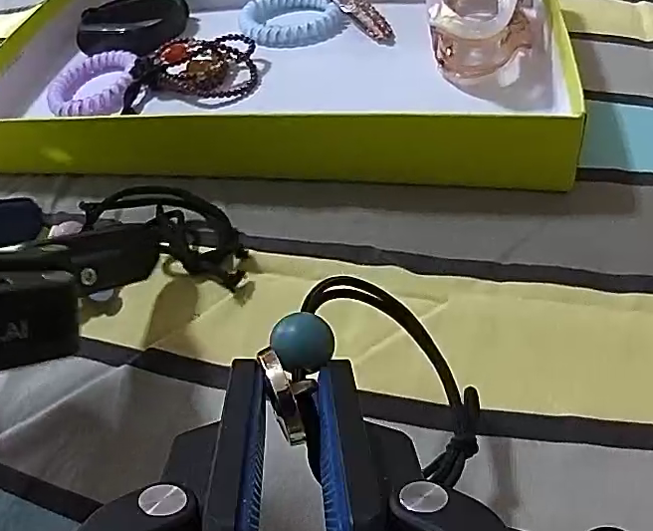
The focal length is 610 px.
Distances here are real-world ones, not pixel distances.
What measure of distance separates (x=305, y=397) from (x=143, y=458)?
71mm

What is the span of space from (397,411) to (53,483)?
102mm

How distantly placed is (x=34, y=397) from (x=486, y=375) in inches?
5.52

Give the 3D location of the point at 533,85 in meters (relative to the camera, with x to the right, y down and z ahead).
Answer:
(0.091, -0.077, 0.249)

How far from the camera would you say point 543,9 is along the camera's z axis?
258 mm

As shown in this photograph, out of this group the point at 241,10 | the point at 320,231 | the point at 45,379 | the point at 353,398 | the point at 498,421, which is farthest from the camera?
the point at 241,10

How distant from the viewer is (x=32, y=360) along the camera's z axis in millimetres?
125

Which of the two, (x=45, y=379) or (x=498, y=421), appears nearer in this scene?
(x=498, y=421)

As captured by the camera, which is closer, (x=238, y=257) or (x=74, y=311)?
(x=74, y=311)

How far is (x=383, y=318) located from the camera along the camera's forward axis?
0.185 metres

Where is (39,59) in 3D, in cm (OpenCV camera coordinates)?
(-16.4, -11.7, 31.0)

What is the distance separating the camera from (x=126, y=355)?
0.188 meters

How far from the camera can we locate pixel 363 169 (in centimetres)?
21.7

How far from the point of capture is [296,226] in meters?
0.214

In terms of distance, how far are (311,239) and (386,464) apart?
125 mm

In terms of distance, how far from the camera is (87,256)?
6.53 inches

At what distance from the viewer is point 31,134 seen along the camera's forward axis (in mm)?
232
